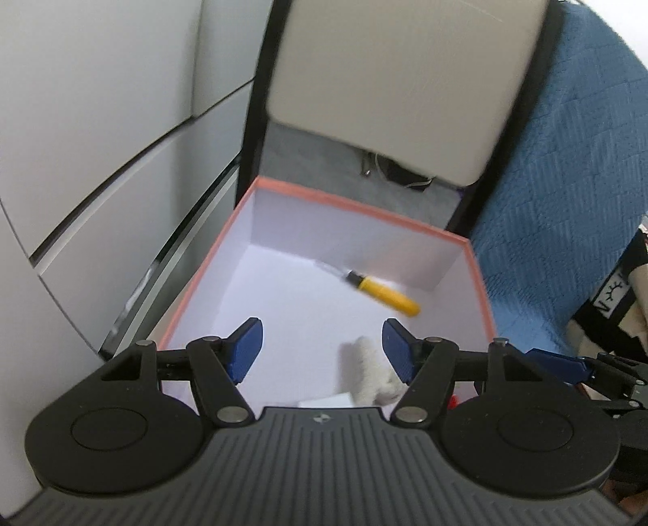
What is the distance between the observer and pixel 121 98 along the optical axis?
0.926 feet

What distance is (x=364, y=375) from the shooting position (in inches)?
12.70

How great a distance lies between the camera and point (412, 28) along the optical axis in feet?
0.975

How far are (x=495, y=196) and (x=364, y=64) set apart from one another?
25.5cm

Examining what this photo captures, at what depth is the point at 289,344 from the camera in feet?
1.207

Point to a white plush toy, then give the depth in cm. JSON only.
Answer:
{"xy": [371, 372], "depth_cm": 32.3}

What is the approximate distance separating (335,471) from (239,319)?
353mm

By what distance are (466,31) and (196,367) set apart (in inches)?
16.98

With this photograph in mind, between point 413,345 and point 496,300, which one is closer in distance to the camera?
point 413,345

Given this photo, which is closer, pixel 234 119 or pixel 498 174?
pixel 498 174

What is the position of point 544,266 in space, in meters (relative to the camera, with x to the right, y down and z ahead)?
(0.404, 0.026, 0.443)

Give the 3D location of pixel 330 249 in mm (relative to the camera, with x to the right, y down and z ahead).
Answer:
(16, -2, 466)

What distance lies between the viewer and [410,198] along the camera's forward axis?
5.098 feet

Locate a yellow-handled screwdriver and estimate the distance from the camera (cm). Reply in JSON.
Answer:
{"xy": [385, 297], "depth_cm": 44.8}

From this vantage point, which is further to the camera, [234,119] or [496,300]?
[234,119]

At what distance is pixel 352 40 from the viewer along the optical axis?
1.067 feet

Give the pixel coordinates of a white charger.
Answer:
[324, 401]

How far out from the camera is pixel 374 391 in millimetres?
307

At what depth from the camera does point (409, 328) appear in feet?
1.404

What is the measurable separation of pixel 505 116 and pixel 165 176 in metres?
0.548
